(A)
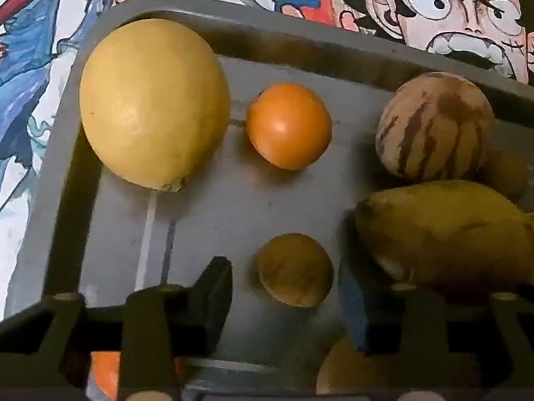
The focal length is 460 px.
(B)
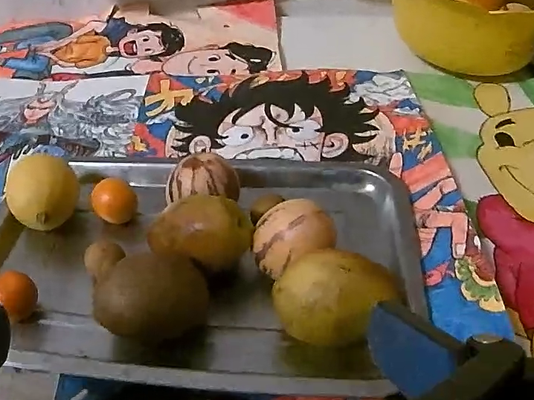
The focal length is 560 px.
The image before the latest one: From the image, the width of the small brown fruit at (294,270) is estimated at 30 mm.
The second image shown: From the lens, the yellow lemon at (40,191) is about 382 mm away.
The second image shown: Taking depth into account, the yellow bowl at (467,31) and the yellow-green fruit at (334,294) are 329 mm apart.
